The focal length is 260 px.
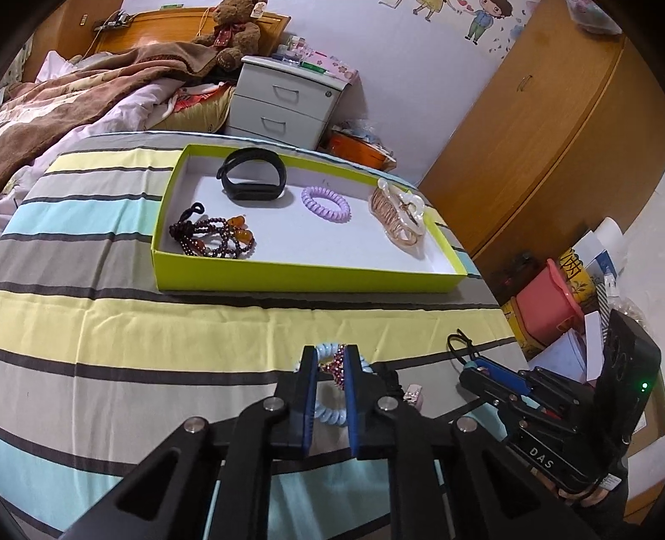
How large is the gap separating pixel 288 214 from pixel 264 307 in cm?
10.4

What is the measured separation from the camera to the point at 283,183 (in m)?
0.23

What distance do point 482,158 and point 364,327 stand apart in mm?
996

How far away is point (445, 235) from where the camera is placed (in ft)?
1.21

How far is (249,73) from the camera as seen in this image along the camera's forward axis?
0.71 m

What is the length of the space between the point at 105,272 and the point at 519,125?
3.592 feet

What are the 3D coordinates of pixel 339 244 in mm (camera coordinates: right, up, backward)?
(6, 23, -237)

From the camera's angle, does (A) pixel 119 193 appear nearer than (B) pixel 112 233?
No

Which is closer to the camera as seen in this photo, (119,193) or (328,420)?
(328,420)

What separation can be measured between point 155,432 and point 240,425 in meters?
0.08

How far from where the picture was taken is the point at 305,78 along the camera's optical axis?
0.74 metres

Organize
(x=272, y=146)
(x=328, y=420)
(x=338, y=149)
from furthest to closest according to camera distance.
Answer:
1. (x=338, y=149)
2. (x=272, y=146)
3. (x=328, y=420)

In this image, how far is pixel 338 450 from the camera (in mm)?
120

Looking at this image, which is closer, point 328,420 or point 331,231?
point 328,420

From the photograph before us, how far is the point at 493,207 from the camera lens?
71.3 cm

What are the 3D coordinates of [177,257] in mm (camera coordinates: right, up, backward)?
(-82, 8, -121)

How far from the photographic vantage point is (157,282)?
0.429ft

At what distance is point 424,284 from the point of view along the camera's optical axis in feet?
0.74

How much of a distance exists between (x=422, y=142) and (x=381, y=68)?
47.9 centimetres

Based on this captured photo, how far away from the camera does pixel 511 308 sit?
746 millimetres

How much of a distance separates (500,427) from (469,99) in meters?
1.50

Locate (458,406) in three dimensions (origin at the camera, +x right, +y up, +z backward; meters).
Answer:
(0.104, -0.110, -0.172)

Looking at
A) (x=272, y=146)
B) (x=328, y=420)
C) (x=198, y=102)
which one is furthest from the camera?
(x=198, y=102)
